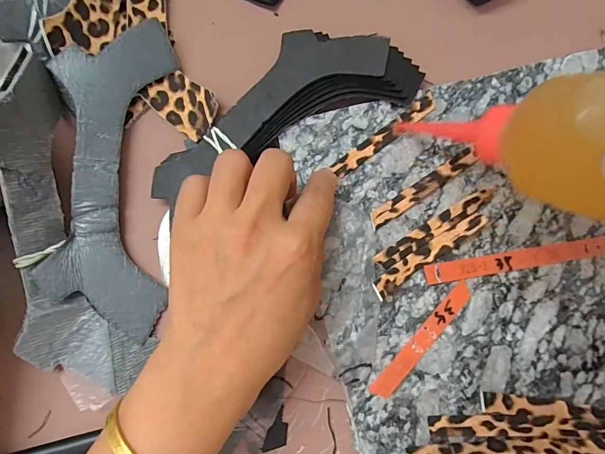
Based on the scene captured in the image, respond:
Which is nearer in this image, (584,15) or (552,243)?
(552,243)

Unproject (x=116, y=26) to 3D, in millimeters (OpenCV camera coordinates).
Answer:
(-133, -144, 271)

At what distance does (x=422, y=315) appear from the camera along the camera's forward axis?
0.233 metres

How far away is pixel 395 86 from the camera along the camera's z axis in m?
0.255

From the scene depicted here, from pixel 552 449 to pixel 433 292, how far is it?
4.15 inches

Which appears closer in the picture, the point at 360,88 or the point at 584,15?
the point at 360,88

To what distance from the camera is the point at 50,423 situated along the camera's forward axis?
0.753ft

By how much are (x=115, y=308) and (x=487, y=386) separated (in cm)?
23.2

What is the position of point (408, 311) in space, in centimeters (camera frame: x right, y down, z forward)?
(6.6, 5.2, 23.4)

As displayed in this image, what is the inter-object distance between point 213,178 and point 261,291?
6.3cm

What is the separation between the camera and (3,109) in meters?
0.205

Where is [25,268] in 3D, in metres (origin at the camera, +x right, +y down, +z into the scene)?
(-0.162, 0.024, 0.222)

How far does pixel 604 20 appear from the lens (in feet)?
0.946

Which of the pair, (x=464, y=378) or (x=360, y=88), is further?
(x=360, y=88)

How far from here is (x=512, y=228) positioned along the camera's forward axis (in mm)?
244

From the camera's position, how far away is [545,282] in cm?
23.9

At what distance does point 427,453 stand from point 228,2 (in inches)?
12.95

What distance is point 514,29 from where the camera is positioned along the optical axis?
0.998 ft

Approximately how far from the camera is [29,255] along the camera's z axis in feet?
0.726

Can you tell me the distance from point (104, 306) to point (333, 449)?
16.7 centimetres

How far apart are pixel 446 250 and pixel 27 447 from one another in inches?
11.17
